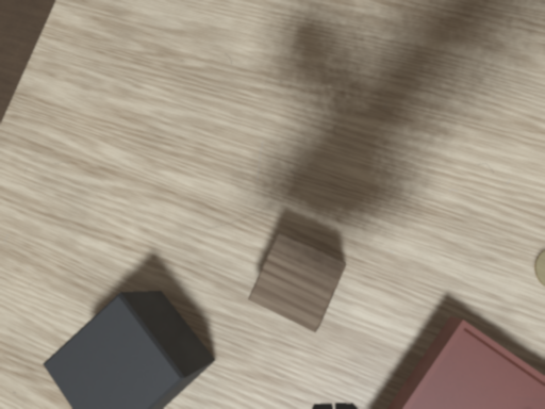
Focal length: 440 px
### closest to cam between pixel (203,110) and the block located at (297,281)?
the block located at (297,281)

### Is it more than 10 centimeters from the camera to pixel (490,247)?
yes

